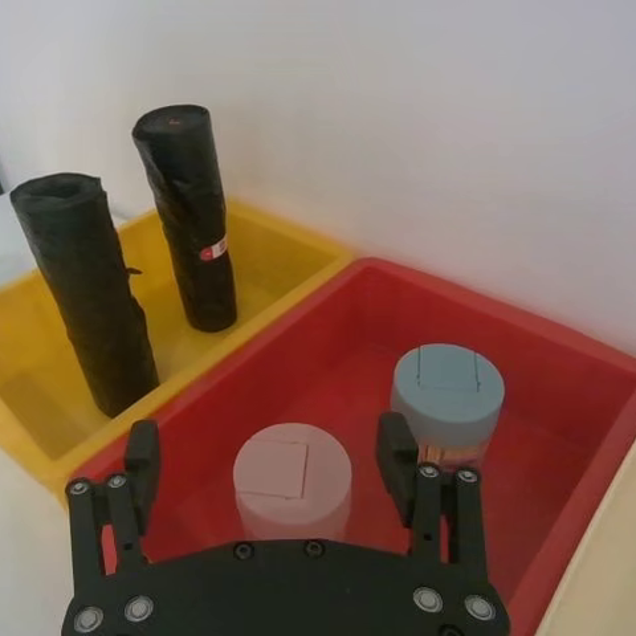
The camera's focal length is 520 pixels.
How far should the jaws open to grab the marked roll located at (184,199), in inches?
1.7 in.
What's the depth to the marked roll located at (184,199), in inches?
13.0 in.
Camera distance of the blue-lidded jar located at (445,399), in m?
0.233 m.
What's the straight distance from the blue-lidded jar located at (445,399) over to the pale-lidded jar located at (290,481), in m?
0.081 m.
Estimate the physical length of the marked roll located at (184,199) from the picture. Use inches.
6.4 in.
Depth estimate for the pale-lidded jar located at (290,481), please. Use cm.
20.9 cm.
